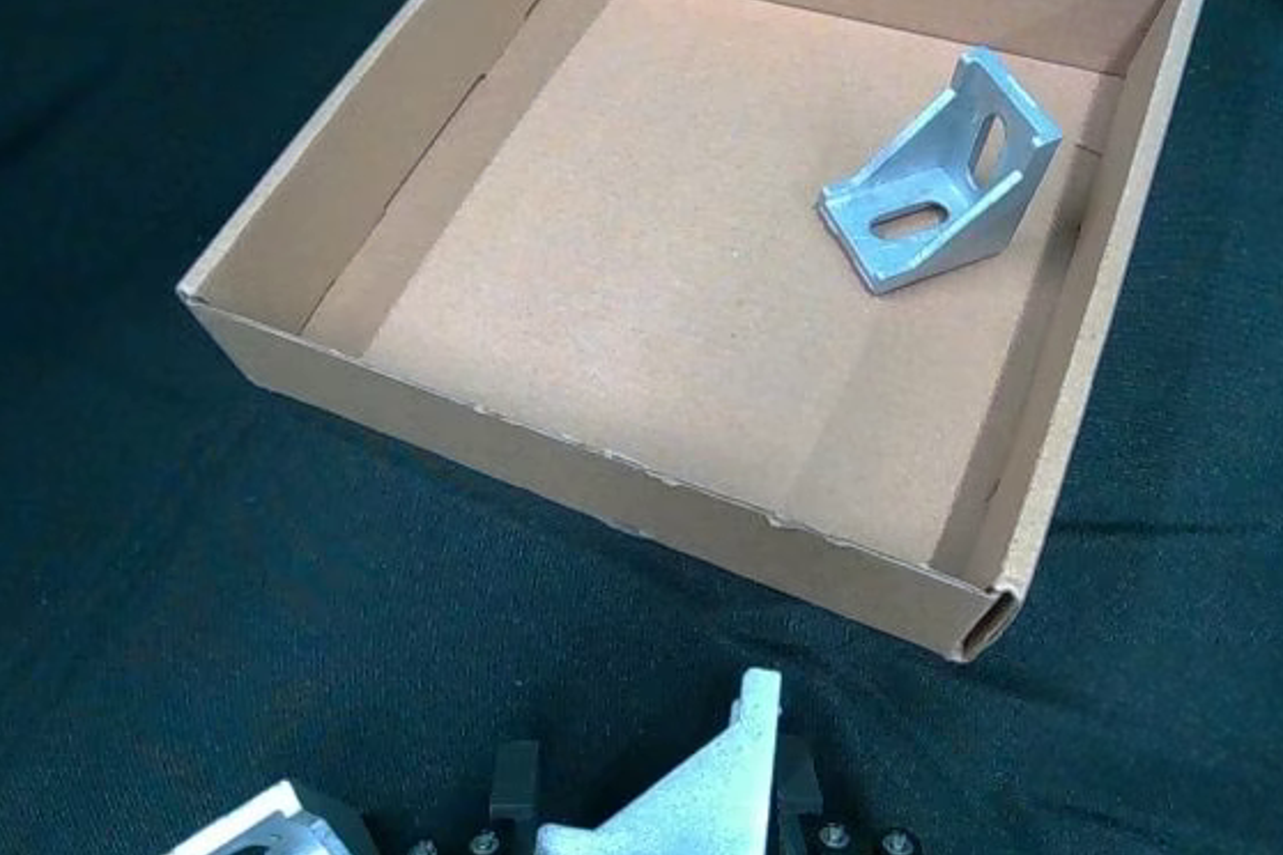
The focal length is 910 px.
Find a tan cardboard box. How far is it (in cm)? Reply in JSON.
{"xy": [366, 221], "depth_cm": 26.7}
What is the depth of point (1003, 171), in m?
0.224
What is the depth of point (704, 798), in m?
0.147
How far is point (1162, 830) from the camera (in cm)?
17.9
